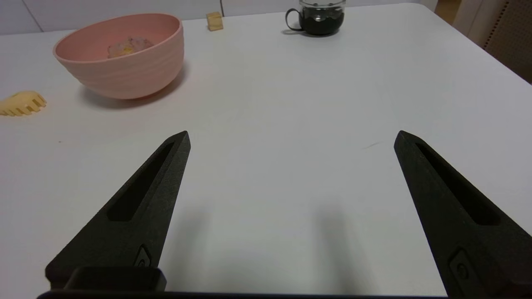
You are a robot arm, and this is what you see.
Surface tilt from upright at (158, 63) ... 21 deg
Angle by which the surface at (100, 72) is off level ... 74 deg
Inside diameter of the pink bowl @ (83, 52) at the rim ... 0.145 metres
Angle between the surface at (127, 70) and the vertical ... 20 deg
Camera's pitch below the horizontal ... 43 deg
